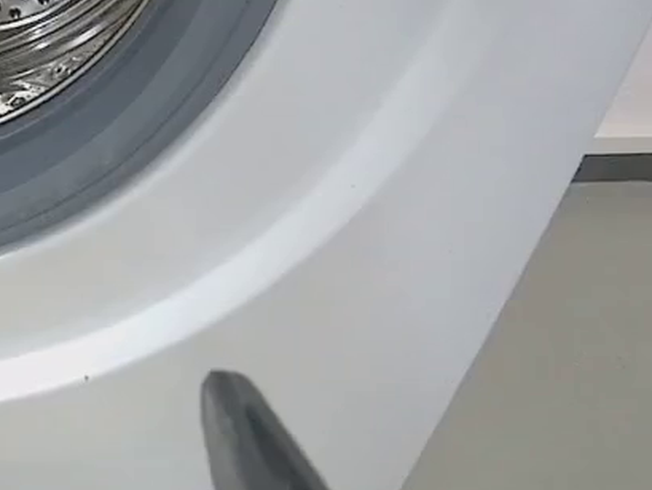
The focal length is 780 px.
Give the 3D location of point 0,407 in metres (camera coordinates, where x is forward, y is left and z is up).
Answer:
(0.369, 0.161, -0.081)

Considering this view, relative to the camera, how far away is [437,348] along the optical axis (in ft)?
1.45

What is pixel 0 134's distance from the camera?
356 millimetres

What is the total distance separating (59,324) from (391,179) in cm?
16.7

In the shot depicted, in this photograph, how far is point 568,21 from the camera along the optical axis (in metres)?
0.34

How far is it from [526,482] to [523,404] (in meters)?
0.10

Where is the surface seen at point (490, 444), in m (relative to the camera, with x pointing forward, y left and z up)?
(0.761, -0.141, -0.179)

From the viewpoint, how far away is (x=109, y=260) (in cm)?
36.1

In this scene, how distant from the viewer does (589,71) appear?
0.36m

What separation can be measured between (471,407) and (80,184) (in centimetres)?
54.7

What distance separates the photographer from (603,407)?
0.83 metres

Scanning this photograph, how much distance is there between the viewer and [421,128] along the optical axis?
349 millimetres

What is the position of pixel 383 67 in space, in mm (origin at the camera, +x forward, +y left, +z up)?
(345, -20, 69)

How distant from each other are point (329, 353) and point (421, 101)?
13.4 cm

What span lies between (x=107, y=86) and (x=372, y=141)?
4.46 inches

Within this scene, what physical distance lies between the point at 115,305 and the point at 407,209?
13.9 cm

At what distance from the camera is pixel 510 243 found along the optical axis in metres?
0.41

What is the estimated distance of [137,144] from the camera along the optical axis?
12.80 inches
